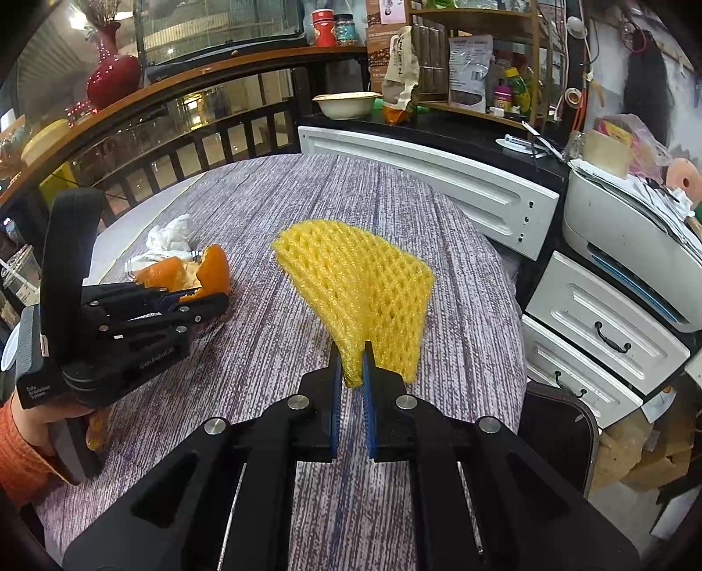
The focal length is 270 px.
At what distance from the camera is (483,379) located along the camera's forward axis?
0.16 metres

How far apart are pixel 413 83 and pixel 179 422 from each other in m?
0.69

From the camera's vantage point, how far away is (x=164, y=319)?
5.48 inches

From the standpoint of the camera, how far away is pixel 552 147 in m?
0.38

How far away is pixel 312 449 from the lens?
6.3 centimetres

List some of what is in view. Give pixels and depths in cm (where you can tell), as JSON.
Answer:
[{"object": "orange sleeve", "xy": [22, 465]}, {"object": "tabletop stand white drawer fronts", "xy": [438, 185]}, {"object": "cream bowl", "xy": [346, 105], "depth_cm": 59.7}, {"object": "printer", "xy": [622, 245]}, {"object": "yellow foam fruit net", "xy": [360, 289]}]

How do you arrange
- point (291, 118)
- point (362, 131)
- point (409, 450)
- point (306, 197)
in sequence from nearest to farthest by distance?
point (409, 450)
point (306, 197)
point (362, 131)
point (291, 118)

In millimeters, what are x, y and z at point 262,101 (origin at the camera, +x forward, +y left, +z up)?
(1148, 485, 978)

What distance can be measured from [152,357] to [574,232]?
1.813 feet

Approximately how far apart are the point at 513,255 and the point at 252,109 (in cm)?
138.1

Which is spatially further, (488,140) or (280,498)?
(488,140)

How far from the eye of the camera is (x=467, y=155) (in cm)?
44.6

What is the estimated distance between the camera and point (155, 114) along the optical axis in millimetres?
838

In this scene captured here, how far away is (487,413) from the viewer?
143 mm

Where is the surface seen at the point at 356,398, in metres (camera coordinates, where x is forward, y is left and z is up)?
(0.163, -0.003, -0.073)

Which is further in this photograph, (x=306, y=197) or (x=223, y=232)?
(x=306, y=197)

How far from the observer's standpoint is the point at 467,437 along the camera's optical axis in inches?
2.48

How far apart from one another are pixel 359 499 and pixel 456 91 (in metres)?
0.81
